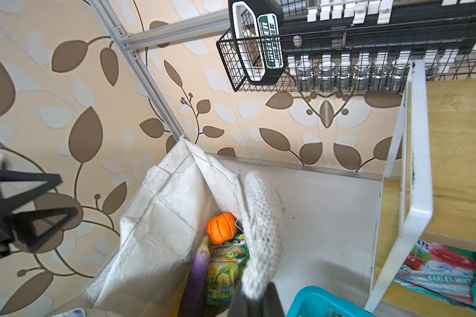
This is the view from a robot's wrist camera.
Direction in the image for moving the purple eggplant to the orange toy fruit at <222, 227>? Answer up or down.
up
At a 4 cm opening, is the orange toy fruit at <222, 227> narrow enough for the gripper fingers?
nope
